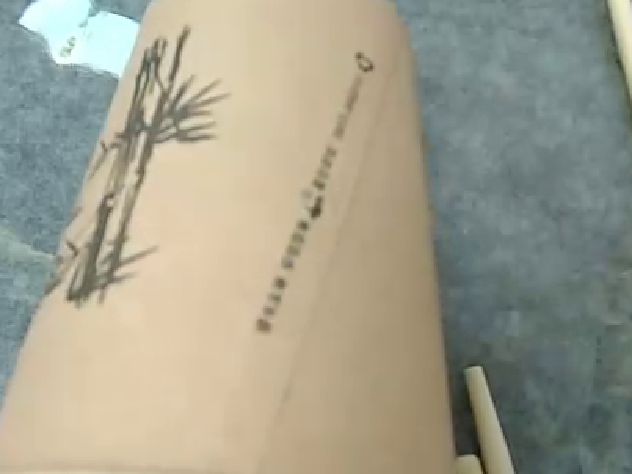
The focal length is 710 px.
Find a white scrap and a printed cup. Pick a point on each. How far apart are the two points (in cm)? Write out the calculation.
White scrap: at (82, 21), depth ≈ 18.4 cm
Printed cup: at (246, 248), depth ≈ 8.5 cm
Difference across the image ≈ 8.3 cm
Depth difference = 18.4 − 8.5 = 9.9 cm
Distance = √(difference across the image² + depth difference²) = √(8.3² + 9.9²) = 12.9 cm
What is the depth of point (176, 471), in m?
0.07
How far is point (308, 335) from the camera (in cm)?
8.2
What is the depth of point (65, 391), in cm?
8.2
